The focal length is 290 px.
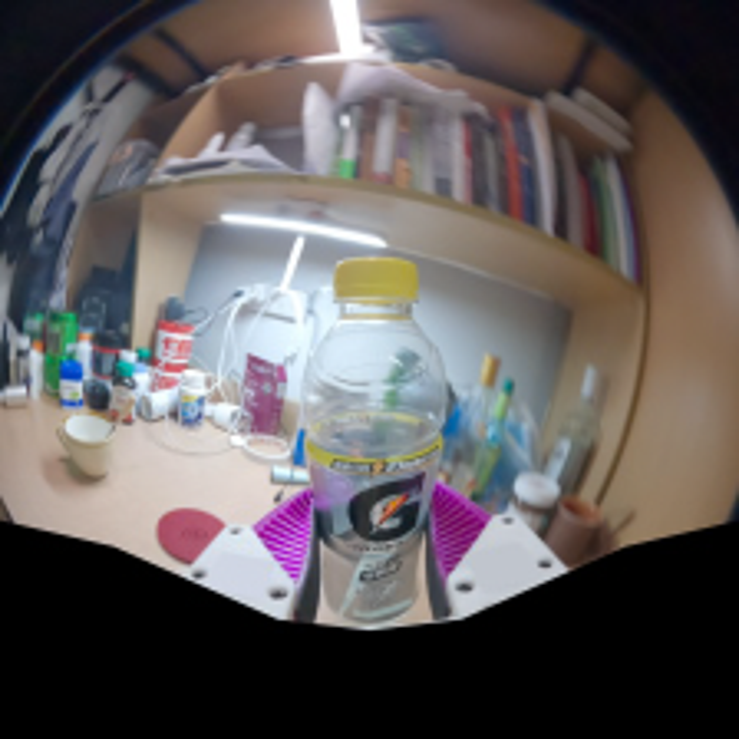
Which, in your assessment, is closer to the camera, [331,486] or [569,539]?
[331,486]

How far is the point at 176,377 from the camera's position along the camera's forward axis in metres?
0.58

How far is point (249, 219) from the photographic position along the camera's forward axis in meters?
0.44

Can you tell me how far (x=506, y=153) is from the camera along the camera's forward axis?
0.35 m

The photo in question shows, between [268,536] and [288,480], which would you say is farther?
[288,480]

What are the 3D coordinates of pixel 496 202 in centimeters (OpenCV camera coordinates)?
(20.0, -26.4, 37.4)

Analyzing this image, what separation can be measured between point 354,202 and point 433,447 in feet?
1.33

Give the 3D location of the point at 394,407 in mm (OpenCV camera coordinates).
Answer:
(7, 13, 93)

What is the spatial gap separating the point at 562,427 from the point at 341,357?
519 mm

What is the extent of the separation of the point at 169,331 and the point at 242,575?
0.68 m

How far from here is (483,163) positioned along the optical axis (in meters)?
0.37

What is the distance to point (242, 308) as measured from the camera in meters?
0.68

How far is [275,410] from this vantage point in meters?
0.58

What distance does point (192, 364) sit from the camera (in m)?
0.69

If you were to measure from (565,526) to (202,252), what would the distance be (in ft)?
3.35

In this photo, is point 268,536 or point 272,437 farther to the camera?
point 272,437

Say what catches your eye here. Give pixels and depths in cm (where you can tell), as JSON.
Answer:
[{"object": "yellow cap", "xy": [377, 285], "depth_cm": 9.6}, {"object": "bookshelf", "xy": [463, 166], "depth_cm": 37.0}, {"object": "clear Gatorade bottle", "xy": [374, 430]}, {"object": "small white cup", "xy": [90, 443]}, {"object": "wooden desk", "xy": [133, 503]}]

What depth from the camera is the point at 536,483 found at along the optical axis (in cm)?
38.5
